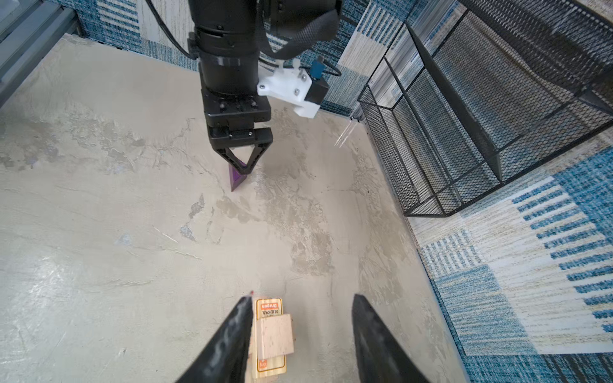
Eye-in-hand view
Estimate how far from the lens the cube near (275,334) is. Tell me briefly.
About 20.3 centimetres from the camera.
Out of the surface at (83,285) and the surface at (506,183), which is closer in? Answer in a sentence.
That's the surface at (83,285).
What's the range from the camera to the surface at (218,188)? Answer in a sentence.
The camera is 36.3 centimetres from the surface at (218,188).
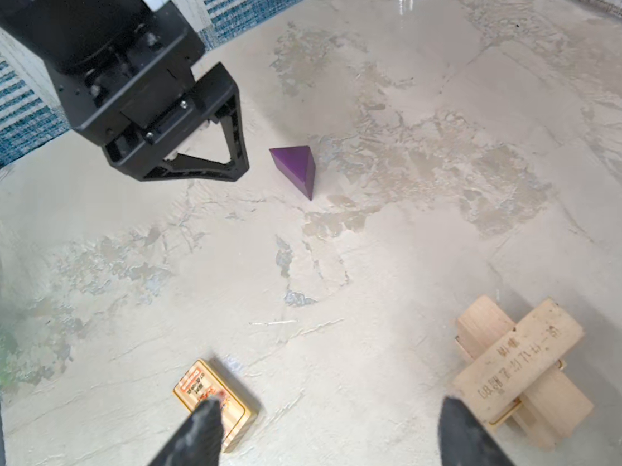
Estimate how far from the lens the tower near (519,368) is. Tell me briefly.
About 19.5 centimetres from the camera.
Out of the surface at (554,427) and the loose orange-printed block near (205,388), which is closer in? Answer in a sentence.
That's the surface at (554,427).
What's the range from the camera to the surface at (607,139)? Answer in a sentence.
The camera is 32.8 centimetres from the surface at (607,139).
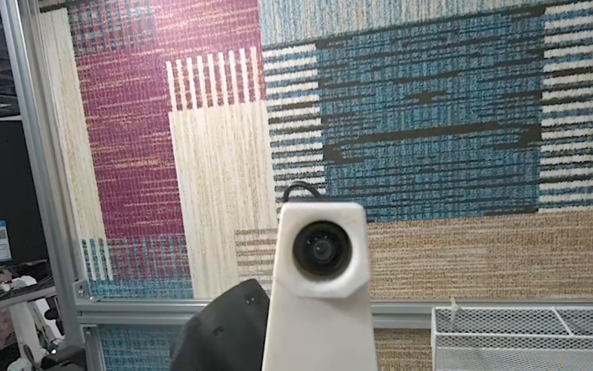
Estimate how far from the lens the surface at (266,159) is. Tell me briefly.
About 63.0 centimetres from the camera.
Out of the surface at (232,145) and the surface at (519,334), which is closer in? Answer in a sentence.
That's the surface at (519,334).
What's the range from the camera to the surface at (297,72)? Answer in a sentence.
The camera is 61.1 centimetres from the surface at (297,72).
